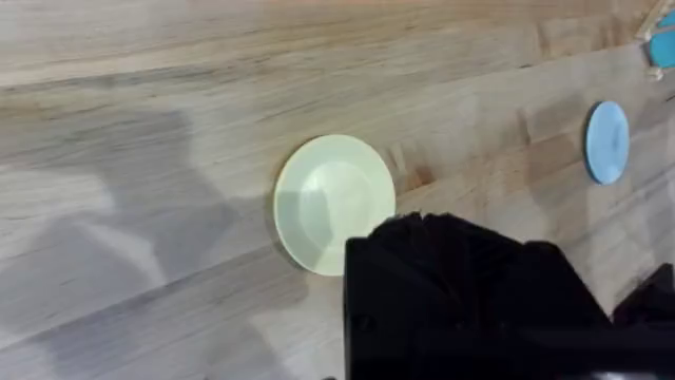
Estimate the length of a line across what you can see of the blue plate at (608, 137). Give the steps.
True size ≈ 11.4 cm
Edge pixels: (607, 101), (607, 184)
Size in pixels = 184 - 101 = 83 px
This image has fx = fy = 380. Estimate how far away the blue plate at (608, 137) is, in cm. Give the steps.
Depth = focal length · true size / size in pixels = 380 · 11.4 / 83 = 52.2 cm
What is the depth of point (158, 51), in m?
0.248
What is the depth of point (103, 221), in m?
0.235
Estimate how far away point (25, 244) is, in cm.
21.5
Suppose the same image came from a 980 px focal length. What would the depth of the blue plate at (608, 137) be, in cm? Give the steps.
Depth = focal length · true size / size in pixels = 980 · 11.4 / 83 = 134.6 cm
